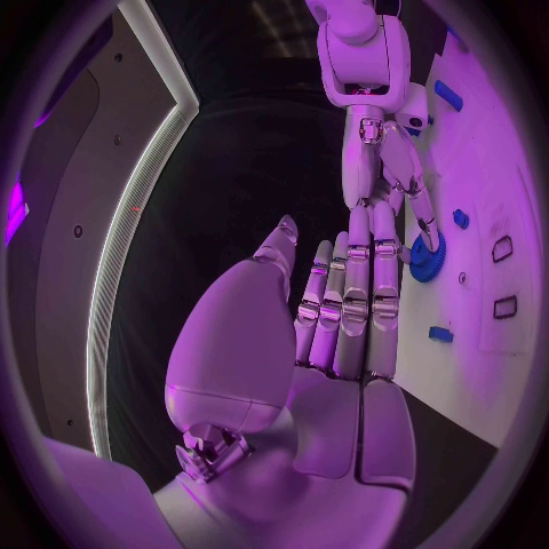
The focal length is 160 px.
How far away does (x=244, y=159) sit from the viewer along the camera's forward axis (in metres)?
0.82

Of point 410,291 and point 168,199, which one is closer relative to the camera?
point 410,291

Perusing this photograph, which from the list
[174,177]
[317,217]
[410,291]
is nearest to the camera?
[410,291]

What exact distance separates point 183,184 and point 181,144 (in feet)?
1.47

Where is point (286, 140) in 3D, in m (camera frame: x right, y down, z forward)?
(0.056, -0.644, 0.788)

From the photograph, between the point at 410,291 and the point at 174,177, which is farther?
the point at 174,177

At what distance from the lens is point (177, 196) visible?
0.89 meters

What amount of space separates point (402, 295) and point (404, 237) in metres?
0.09

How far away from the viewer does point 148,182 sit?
0.94 meters

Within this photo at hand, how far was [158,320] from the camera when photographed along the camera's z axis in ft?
2.54

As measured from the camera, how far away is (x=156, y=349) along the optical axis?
74.9cm

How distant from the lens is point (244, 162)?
81.5 centimetres

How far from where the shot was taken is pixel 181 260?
2.618 feet

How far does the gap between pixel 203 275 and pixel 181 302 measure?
7.43 inches

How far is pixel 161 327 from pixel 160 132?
1278 mm

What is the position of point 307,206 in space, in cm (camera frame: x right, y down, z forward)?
(14.3, -26.4, 70.5)

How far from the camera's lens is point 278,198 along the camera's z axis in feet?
2.42
